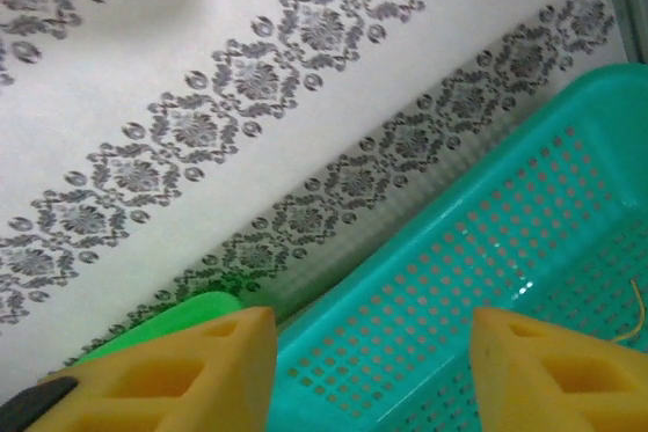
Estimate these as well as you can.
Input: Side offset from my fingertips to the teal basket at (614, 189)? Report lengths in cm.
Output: right: 18 cm
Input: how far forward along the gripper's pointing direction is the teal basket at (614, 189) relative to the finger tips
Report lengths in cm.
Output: about 21 cm
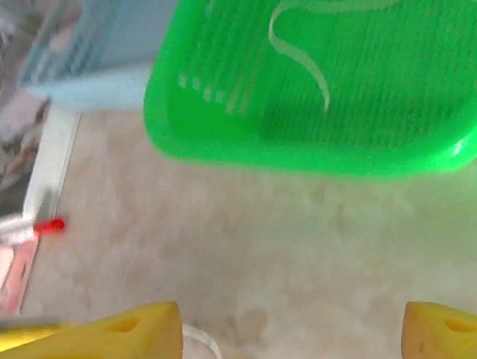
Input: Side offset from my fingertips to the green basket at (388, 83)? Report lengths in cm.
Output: right: 7 cm
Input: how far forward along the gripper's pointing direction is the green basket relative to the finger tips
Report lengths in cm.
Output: about 26 cm
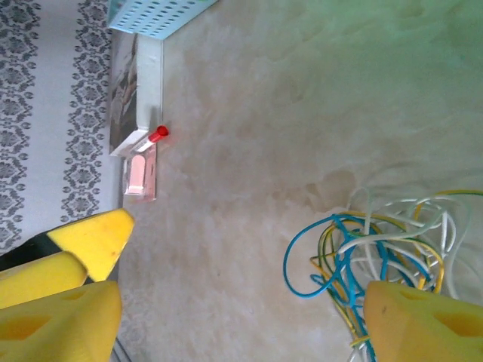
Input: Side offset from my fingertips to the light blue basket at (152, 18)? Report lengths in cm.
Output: left: 12 cm
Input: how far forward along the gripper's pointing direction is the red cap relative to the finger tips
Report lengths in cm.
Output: about 34 cm
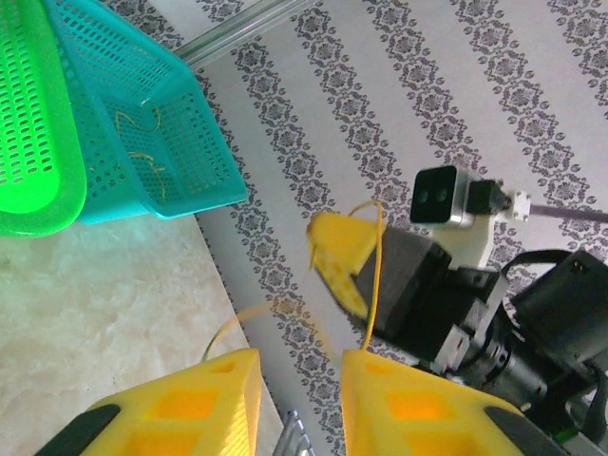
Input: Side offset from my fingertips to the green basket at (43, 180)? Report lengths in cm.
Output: left: 19 cm
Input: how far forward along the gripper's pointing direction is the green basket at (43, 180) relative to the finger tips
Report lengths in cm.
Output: about 19 cm
